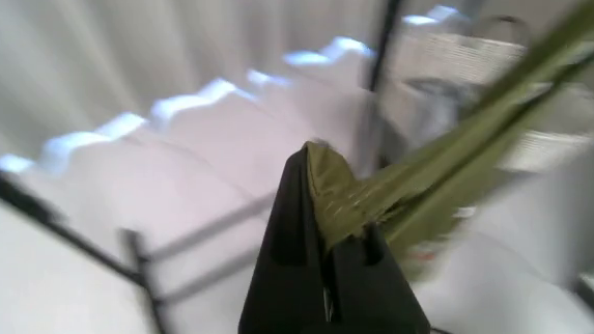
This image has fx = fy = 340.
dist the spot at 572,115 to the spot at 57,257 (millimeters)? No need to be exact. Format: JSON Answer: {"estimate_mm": 1462}
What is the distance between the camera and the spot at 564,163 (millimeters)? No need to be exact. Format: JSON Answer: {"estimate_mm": 1210}
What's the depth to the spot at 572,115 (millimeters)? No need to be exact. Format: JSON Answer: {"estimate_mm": 812}
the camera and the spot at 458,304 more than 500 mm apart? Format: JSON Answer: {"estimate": true}
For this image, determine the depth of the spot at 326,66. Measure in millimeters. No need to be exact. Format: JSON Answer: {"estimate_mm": 1504}
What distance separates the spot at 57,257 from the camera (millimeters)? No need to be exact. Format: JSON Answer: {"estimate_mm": 1000}
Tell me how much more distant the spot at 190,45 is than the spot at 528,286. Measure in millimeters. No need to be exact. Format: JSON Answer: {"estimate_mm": 194}
